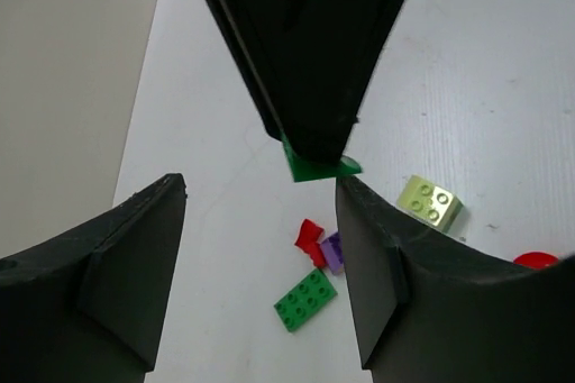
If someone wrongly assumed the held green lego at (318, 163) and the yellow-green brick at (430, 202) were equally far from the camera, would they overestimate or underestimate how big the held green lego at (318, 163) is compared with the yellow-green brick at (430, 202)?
overestimate

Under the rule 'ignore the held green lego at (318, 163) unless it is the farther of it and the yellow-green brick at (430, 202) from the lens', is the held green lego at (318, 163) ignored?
yes

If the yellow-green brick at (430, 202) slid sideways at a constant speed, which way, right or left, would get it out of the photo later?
left

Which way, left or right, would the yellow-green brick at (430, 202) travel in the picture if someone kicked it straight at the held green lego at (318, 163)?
left

